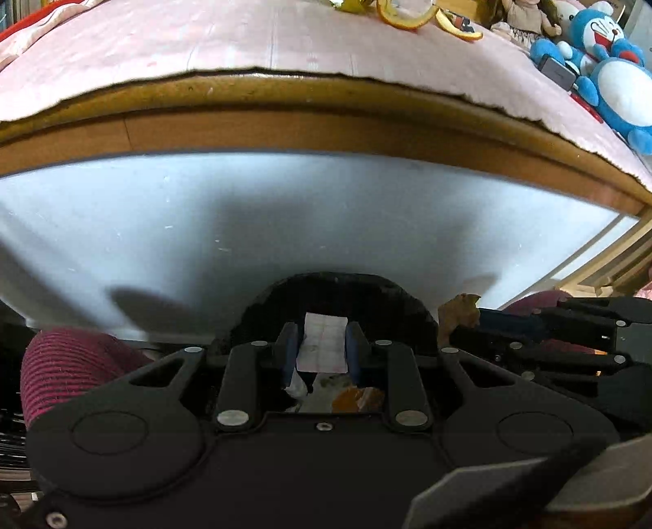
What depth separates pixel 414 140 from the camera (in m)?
0.202

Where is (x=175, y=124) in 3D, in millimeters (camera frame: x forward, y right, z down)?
(170, -97, -87)

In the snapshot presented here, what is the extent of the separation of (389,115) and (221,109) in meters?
0.105

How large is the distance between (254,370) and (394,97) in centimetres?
16.5

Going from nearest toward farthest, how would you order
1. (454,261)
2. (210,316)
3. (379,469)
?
(379,469), (454,261), (210,316)

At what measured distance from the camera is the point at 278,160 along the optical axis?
0.243 m

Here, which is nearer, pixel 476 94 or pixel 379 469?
pixel 379 469

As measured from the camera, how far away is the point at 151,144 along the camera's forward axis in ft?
0.596

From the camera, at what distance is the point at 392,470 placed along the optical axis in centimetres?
4.6

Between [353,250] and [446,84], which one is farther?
[353,250]

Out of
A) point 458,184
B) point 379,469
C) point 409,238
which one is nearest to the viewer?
point 379,469

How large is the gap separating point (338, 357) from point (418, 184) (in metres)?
0.203

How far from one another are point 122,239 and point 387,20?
1.258 feet

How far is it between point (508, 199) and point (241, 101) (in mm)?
302

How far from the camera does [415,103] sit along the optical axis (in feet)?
0.549

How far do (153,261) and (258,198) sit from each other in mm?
186

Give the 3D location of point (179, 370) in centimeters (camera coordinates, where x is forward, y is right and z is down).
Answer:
(7.5, -4.1, 3.2)

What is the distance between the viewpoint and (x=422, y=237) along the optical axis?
0.359 m

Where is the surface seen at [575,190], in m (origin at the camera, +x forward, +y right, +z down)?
(0.259, 0.291, -0.079)

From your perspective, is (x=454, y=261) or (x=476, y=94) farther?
(x=454, y=261)

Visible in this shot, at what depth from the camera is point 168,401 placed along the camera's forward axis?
60mm

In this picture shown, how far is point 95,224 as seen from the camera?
27.9 cm

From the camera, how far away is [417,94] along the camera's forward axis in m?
0.163
